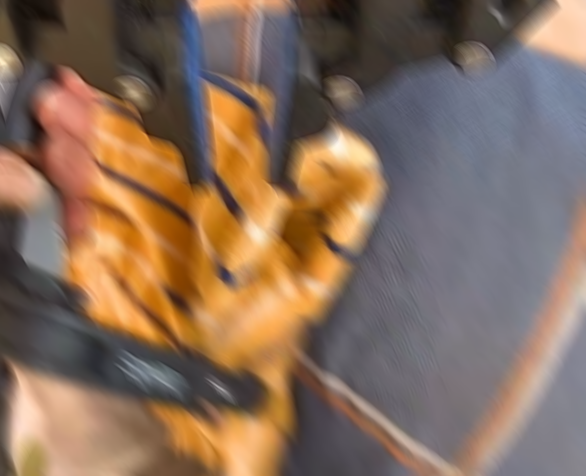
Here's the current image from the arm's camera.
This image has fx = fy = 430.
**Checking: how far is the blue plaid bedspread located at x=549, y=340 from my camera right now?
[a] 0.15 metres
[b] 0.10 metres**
a

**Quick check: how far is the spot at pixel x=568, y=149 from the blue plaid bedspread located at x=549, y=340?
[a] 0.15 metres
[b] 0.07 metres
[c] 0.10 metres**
b

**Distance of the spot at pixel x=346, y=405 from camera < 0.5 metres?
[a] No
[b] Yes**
b

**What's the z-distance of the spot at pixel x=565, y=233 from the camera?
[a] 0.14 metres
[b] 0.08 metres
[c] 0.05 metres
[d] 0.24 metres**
a

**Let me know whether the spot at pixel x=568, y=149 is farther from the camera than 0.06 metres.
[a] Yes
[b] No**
a

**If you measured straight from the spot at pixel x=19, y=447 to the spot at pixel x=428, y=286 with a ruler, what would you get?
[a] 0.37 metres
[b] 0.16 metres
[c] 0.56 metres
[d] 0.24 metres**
a

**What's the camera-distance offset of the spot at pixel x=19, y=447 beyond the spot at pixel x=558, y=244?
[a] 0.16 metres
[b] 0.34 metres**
a

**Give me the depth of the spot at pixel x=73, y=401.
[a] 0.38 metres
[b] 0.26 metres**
a

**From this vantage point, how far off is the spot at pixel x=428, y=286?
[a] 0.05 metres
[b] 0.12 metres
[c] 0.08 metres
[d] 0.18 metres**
d

